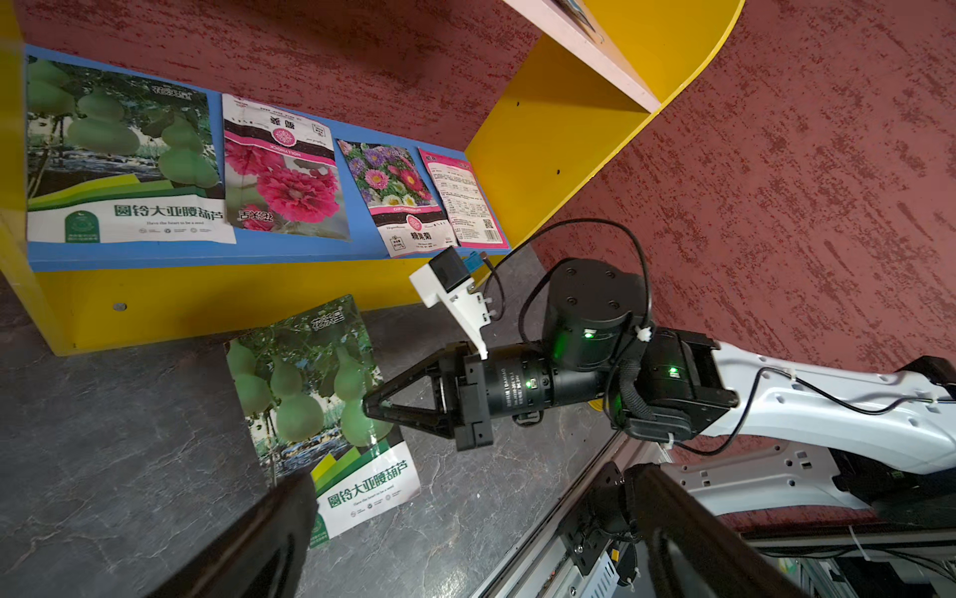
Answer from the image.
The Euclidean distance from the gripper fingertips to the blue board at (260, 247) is 30.3 cm.
